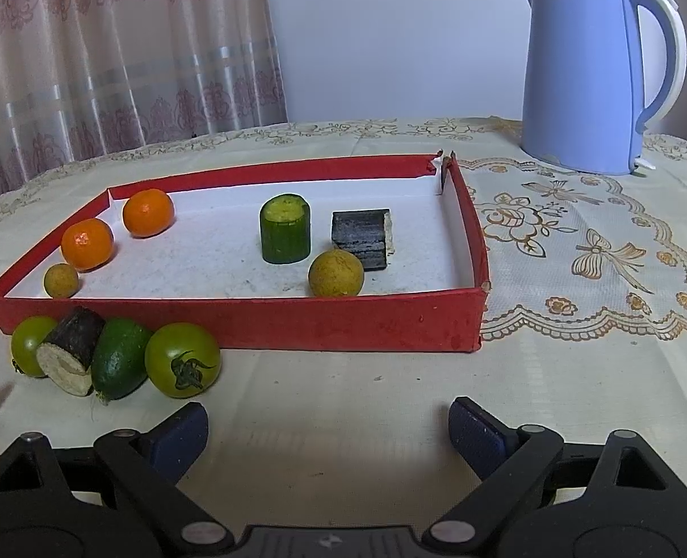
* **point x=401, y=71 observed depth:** 107.5 centimetres
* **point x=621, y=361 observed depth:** 17.1 centimetres
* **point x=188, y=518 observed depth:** 5.7 centimetres
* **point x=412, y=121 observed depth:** 60.8 centimetres
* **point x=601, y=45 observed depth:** 33.4 centimetres
